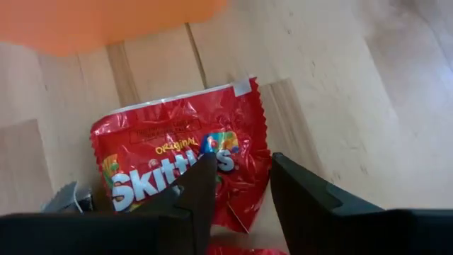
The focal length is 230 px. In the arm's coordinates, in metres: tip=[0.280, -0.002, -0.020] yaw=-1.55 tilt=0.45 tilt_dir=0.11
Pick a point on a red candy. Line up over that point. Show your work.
Red candy: pixel (180, 159)
Spot straight below the gripper: (248, 165)
Offset right in the image ≈ -0.027 m
Offset up in the image ≈ 0.005 m
Image right, in the arm's axes = (cos(yaw), sin(yaw)) = (cos(-1.55), sin(-1.55)) = (0.021, -1.000)
Image up, in the arm's axes = (-sin(yaw), cos(yaw)) = (1.000, 0.021)
Move = offset right · image right + offset up · image up = -0.027 · (0.021, -1.000) + 0.005 · (1.000, 0.021) = (0.004, 0.027) m
Goal = tip + move = (0.280, -0.002) + (0.004, 0.027) = (0.284, 0.025) m
Length of the move = √(0.004² + 0.027²) = 0.027 m
Already lined up (within 0.02 m)? 0.027 ≥ 0.02, so no
